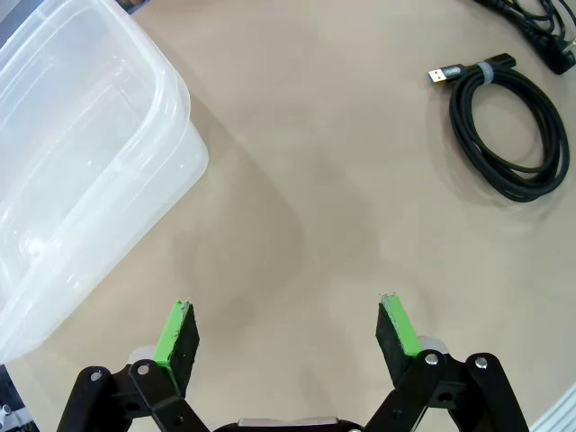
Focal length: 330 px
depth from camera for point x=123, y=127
Roughly 269mm from the viewpoint.
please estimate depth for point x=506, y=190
Looks like 206mm.
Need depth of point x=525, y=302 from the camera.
Estimated at 215mm.
